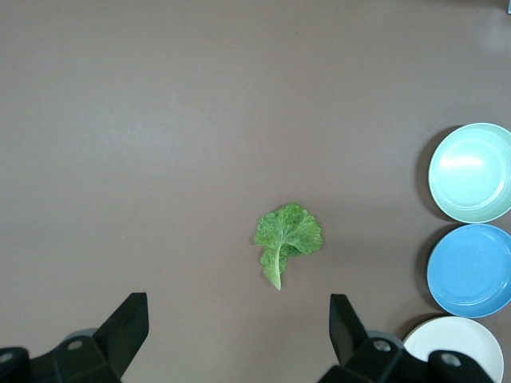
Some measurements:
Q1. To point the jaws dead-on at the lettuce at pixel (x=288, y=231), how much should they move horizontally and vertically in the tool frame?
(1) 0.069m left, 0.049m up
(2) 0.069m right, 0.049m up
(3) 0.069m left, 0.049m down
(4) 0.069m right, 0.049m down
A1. 4

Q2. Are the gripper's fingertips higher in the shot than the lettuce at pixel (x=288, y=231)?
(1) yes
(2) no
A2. 2

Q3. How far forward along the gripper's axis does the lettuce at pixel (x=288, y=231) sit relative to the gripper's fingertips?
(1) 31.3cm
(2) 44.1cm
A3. 2

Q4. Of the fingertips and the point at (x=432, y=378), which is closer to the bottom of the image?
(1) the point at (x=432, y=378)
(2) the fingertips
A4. 1

